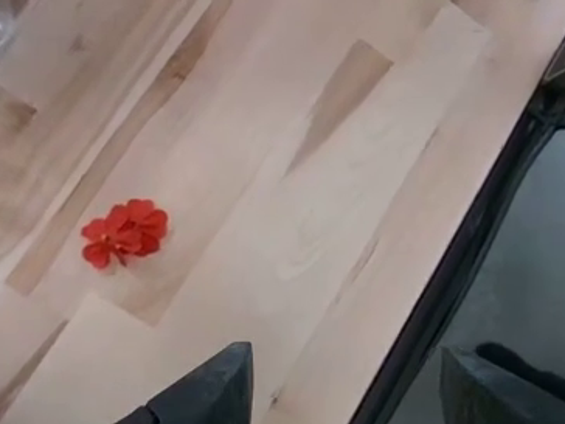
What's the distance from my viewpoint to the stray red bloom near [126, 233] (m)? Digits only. 0.304
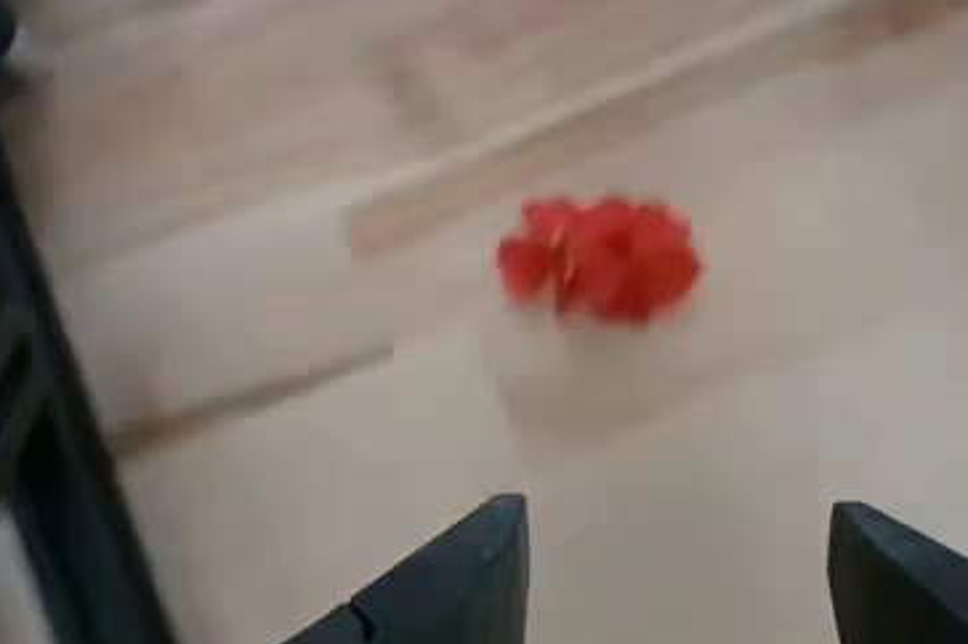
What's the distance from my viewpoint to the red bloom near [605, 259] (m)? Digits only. 0.229
